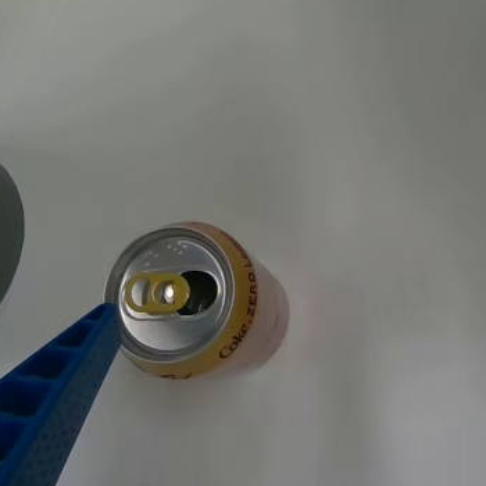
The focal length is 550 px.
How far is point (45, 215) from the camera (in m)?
0.366
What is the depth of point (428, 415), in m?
0.305
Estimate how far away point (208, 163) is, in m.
0.369
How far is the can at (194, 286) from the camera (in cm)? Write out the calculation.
True size ≈ 6.1 cm
Endpoints: (185, 222), (207, 371)
Size in the image = sqrt((207 - 185)^2 + (371 - 222)^2) = 151 px
Distance from the camera = focal length * true size / size in the image = 550 * 6.1 / 151 = 22.2 cm
